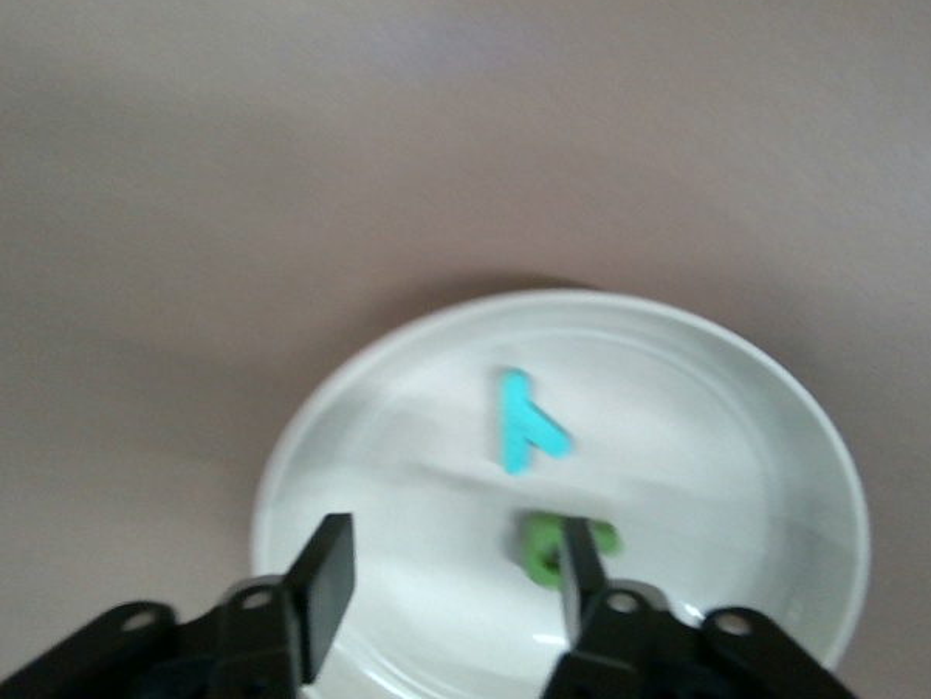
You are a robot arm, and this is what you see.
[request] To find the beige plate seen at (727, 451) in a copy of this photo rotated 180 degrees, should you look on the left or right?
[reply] Left.
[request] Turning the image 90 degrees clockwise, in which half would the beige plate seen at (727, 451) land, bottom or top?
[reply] Bottom.
